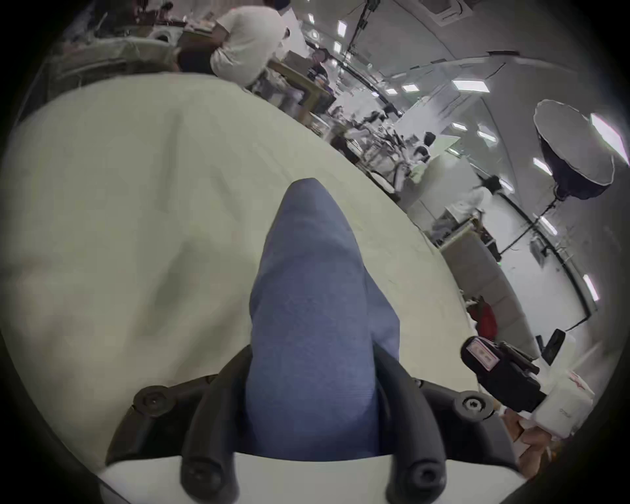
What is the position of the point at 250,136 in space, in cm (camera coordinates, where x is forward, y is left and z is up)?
(36.0, 15.0, 26.6)

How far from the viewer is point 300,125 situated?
795mm

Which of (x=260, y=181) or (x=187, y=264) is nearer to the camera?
(x=187, y=264)

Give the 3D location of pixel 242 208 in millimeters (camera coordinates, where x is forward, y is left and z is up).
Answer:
(217, 91, 55)

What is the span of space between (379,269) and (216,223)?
0.31m

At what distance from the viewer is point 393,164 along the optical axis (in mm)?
3181

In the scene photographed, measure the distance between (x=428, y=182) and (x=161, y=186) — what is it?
371.8 cm

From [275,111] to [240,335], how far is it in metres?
0.92

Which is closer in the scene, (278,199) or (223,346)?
(223,346)

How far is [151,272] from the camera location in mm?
110

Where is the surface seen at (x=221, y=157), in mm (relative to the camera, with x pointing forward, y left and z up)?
(248, 149, 151)

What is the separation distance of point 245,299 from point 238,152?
27.2 cm

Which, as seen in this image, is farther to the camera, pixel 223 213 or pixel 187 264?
pixel 223 213

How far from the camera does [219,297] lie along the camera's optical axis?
0.14 m

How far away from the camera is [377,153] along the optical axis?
3.33 m

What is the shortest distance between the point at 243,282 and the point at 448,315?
69.9 centimetres

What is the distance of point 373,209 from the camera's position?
620 millimetres

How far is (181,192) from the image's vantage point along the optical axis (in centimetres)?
16.6

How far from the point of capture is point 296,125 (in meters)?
0.74

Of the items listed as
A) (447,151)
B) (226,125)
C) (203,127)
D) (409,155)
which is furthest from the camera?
(447,151)

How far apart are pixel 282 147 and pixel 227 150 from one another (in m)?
0.21

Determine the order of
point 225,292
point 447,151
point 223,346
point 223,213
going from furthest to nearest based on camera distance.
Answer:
point 447,151, point 223,213, point 225,292, point 223,346

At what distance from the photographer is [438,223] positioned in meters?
3.06
